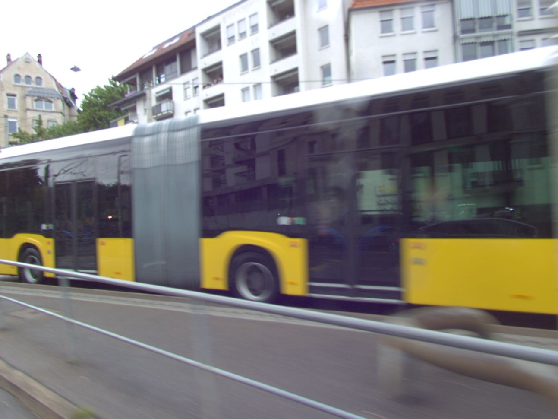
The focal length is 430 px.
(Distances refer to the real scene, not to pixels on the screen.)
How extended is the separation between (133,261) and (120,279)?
0.52m

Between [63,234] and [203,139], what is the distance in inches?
173

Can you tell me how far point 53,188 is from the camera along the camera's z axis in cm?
909

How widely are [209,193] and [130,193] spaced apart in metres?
1.85

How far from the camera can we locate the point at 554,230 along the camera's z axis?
5027 mm

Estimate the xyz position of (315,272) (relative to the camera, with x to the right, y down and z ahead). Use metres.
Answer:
(0.52, 0.89, 6.30)

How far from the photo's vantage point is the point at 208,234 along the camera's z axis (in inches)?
280

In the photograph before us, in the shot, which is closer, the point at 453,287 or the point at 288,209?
the point at 453,287

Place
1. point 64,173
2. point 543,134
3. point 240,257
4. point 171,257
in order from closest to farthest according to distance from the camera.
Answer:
point 543,134
point 240,257
point 171,257
point 64,173

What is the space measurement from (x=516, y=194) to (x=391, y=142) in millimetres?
1558

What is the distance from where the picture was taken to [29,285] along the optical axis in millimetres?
8557

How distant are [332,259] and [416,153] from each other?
278 centimetres

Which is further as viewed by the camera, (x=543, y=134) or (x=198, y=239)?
(x=198, y=239)

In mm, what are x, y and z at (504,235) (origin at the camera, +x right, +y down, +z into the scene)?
(2635, 296, 5230)

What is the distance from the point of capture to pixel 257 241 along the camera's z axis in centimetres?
672

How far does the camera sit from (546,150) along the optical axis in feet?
10.5

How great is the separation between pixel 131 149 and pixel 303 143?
3514mm

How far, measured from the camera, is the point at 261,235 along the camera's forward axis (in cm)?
667

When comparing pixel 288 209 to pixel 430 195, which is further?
pixel 430 195

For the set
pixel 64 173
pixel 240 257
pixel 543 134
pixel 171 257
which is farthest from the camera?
pixel 64 173

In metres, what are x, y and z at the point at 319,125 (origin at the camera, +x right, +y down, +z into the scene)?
(0.57, -1.16, 6.24)

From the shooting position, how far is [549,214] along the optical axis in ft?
16.6

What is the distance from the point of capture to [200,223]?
723 centimetres
